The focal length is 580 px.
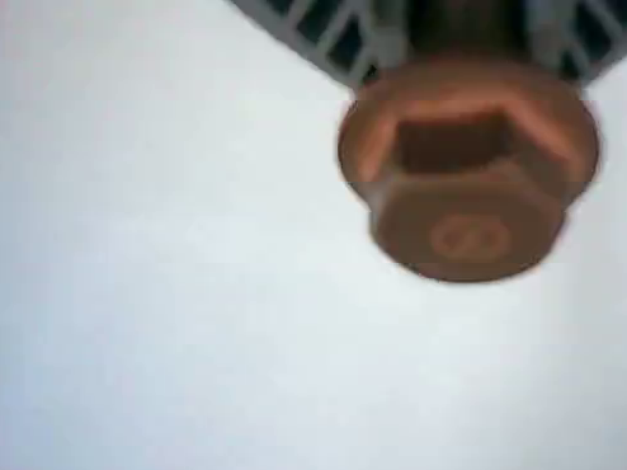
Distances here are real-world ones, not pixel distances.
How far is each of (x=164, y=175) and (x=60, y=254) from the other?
0.041m

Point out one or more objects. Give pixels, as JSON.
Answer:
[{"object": "copper hex-head bolt", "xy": [468, 165]}]

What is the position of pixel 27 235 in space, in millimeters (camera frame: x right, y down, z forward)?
(-84, 0, 168)

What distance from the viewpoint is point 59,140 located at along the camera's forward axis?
0.156 metres

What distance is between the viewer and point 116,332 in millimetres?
184

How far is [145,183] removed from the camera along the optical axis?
163mm

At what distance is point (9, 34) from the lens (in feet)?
0.471

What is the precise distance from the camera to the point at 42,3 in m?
0.140

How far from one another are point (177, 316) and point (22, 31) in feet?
0.301

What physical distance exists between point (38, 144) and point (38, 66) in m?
0.021

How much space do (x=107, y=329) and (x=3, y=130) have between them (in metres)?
0.068

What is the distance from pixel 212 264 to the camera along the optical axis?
17.5 centimetres

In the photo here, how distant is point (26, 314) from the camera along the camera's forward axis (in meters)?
0.180

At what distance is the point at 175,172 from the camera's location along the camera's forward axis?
162 millimetres

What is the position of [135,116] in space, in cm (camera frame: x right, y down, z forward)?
(-4.8, -3.2, 15.4)
